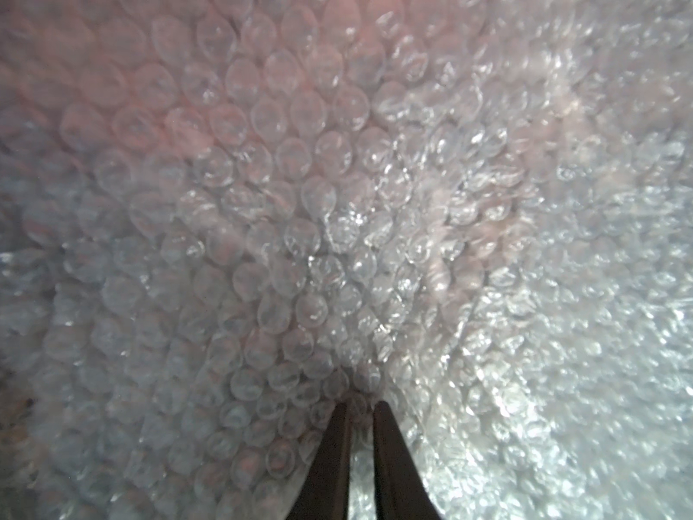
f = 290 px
1. Please report the distance between the lens and the spot at pixel <68, 63>. [centimeters] Leave out the unit.
8.1
2. Please report the distance between the lens and the spot at pixel <241, 352>. [centimeters] Leave out the unit.
9.3
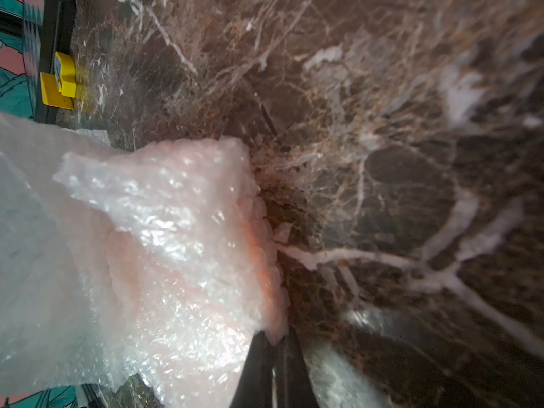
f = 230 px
3. Please report the distance between the lens and the spot at pixel <414, 338>. [centimeters] Leave out the unit.
7.4
4. Please report the distance between the lens and the spot at pixel <528, 78>. [centimeters] Leave out the unit.
5.5
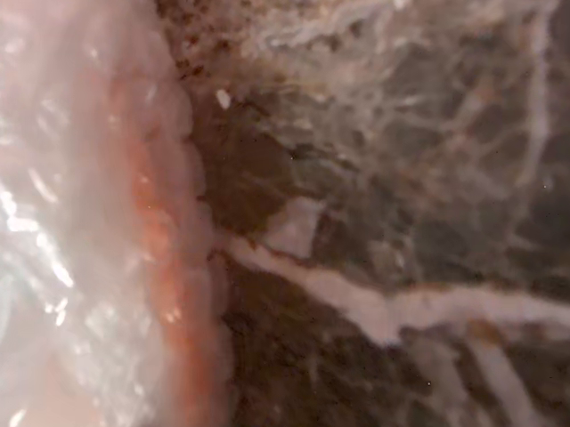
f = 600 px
5. Please report the distance between the lens and the spot at pixel <557, 25>. [centimeters] Leave out the unit.
6.8
6. Please report the distance between the lens and the spot at pixel <195, 40>. [centimeters] Leave out the unit.
10.4
